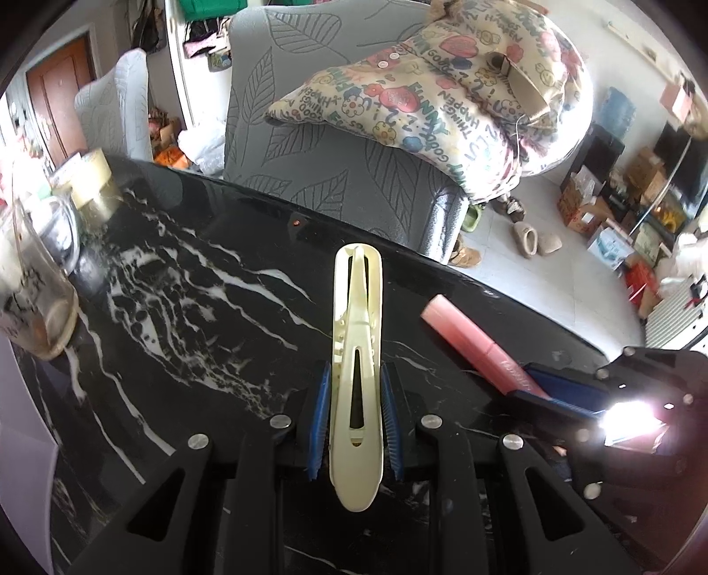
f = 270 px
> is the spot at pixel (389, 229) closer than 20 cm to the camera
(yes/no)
no
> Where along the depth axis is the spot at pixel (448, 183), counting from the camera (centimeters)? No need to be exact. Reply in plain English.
From the viewpoint of this photo, the spot at pixel (448, 183) is 27 cm away.
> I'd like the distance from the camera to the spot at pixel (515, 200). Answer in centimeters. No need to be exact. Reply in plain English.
In camera coordinates, the spot at pixel (515, 200) has a depth of 134 cm.
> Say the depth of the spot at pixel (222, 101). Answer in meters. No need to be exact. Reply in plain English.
The camera is separated from the spot at pixel (222, 101) by 1.42 m.
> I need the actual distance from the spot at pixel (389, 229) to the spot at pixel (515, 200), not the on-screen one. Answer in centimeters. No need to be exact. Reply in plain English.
Straight-line distance, the spot at pixel (389, 229) to the spot at pixel (515, 200): 146 cm.
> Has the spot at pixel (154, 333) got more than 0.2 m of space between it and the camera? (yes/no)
no
